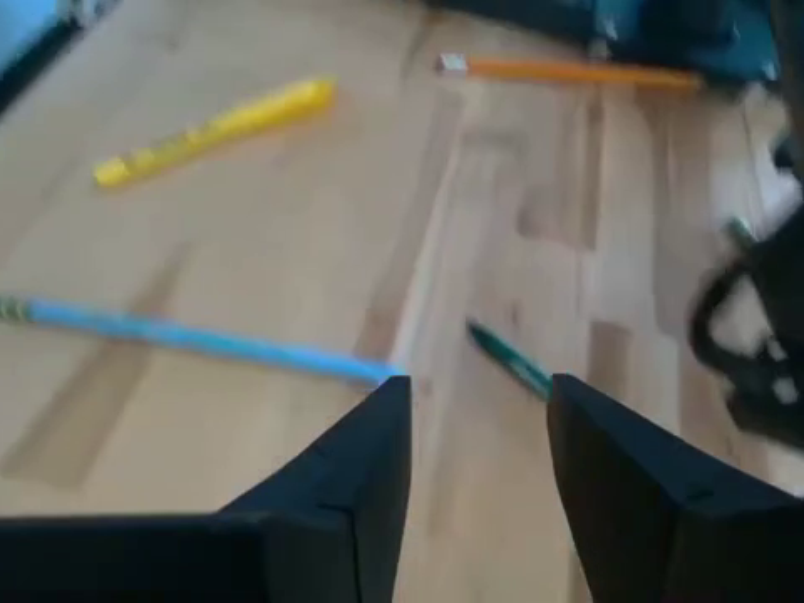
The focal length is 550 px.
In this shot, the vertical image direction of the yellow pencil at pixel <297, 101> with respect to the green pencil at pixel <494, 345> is up.
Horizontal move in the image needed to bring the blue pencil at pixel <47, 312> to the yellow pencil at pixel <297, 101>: right.
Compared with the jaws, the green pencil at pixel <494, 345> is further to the right in the image.
